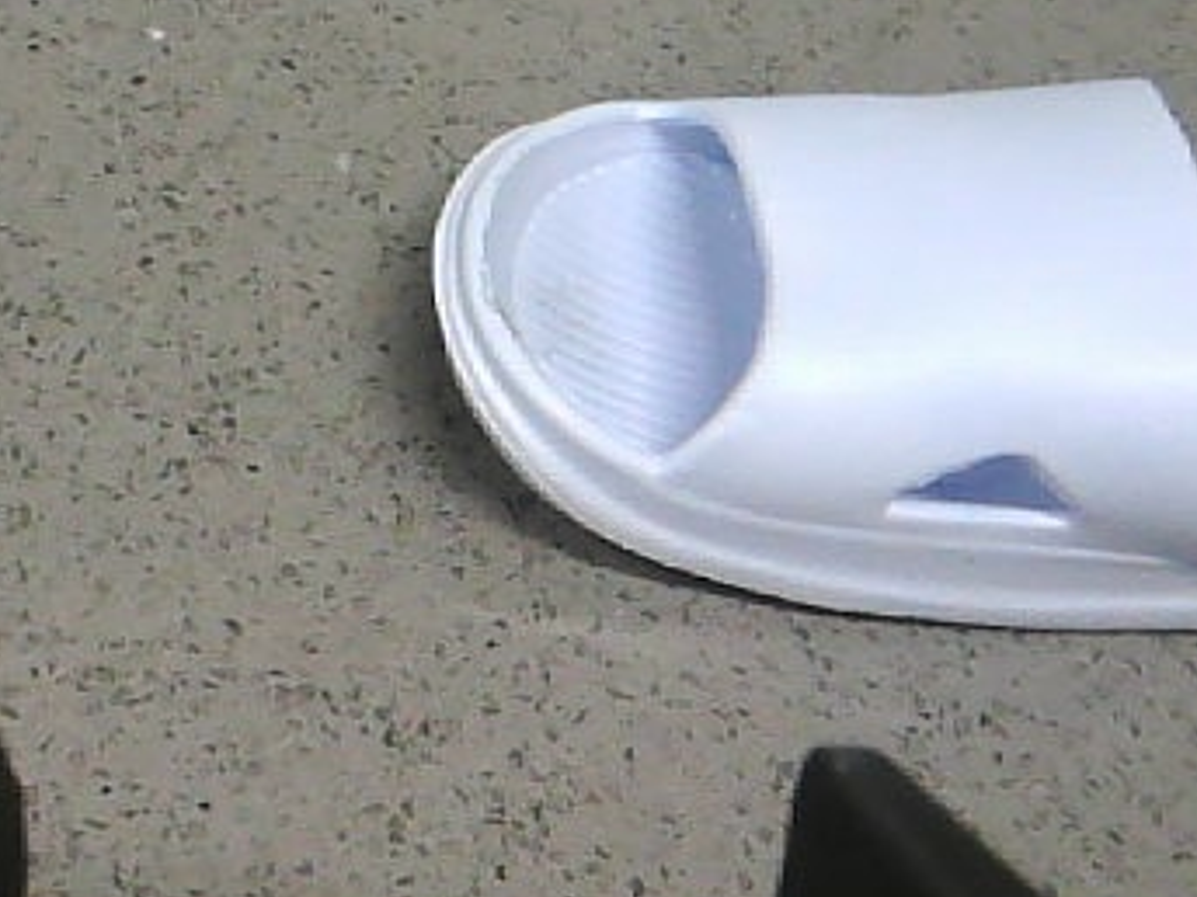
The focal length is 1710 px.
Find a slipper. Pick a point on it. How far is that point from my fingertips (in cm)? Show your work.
Where the fingertips would meet: at (413, 860), depth ≈ 11.6 cm
Slipper: at (948, 356), depth ≈ 26.8 cm
Forward = object depth - fingertip depth = 26.8 - 11.6 = 15.2 cm
Right of the fingertips ≈ 8.3 cm
Down from the fingertips ≈ -3.6 cm
Straight-line distance = √(forward² + right² + down²) = √(15.2² + 8.3² + (-3.6)²) = 17.7 cm
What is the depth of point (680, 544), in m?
0.270
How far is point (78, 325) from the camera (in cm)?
28.3
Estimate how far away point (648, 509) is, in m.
0.266
